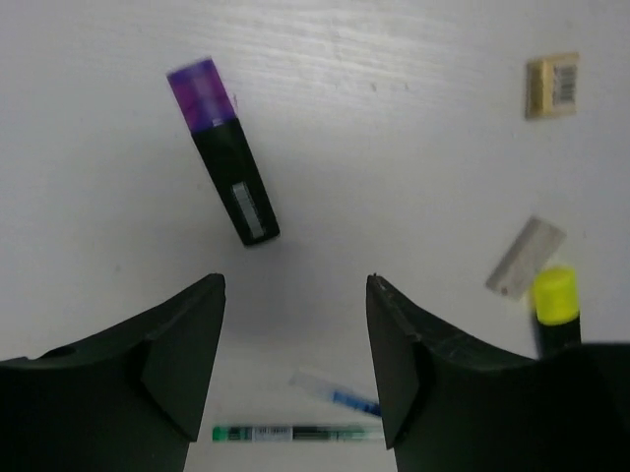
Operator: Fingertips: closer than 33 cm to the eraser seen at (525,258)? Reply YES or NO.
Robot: YES
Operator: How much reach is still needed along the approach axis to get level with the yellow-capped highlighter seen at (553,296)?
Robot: 5.1 cm.
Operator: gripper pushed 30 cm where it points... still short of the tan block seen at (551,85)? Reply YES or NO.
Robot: NO
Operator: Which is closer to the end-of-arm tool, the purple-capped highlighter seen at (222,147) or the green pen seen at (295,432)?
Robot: Pretty sure it's the purple-capped highlighter.
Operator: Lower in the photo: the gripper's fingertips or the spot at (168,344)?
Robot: The spot at (168,344) is lower in the photo.
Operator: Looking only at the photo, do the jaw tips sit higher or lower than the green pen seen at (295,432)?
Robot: In the photo, the jaw tips appear higher than the green pen seen at (295,432).
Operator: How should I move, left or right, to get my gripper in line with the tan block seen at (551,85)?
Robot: Right!
